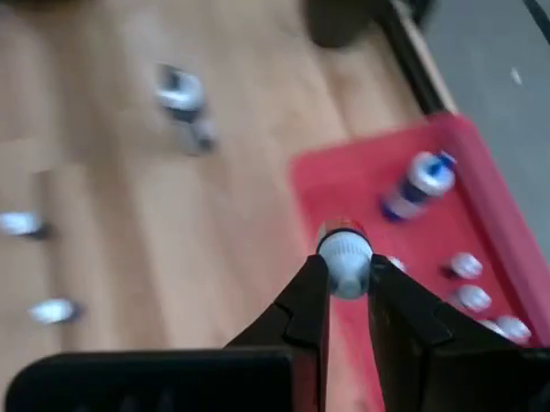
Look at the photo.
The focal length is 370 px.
> Distance of the small white-capped bottle at <344, 261> from the lens in cm?
10 centimetres
> Give me the depth of the point at <395, 314>. In cm, please.
7 centimetres
> What distance separates the point at <509, 148> from the camera in cm?
134 centimetres
> If I'm looking through this camera, how far away is the point at <116, 287> in cm?
35 centimetres
> Need depth of the point at <427, 100> from the camera. In cm, please.
40 centimetres
> The small white-capped bottle at <344, 261> is how far from the point at <264, 229> in cm?
26 centimetres
> I want to know how far the point at <122, 126> is from the camera. In cm, please.
40 centimetres
